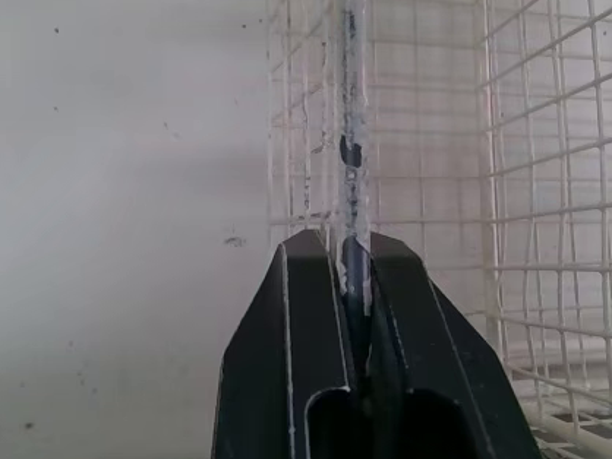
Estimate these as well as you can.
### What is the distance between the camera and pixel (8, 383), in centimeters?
14.5

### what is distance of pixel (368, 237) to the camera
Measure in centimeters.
7.7

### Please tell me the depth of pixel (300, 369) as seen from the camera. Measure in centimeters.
6.3

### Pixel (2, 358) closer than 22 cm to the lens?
Yes.

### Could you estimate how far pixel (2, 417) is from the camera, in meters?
0.144

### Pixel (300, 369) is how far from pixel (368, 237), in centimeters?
2.2

